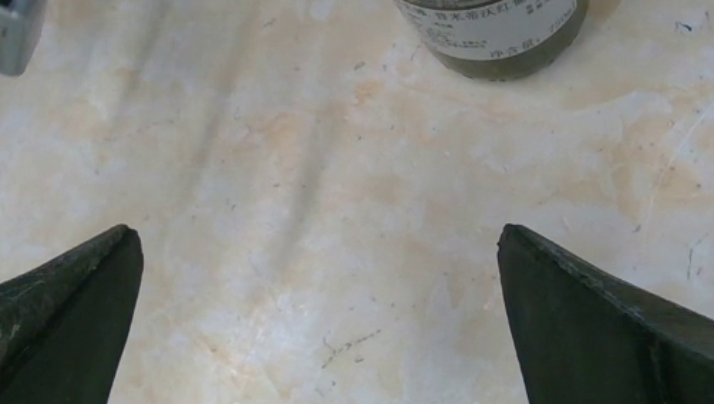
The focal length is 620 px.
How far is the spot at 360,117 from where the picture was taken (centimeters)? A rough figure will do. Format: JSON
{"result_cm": 30}
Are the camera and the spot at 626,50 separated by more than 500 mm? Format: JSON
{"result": false}
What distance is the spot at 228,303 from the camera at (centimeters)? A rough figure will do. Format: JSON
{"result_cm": 31}
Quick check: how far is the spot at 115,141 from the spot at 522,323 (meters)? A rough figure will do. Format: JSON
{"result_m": 0.28}
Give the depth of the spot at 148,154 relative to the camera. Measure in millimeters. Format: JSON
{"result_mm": 341}
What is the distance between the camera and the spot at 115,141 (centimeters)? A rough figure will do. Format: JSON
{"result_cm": 35}
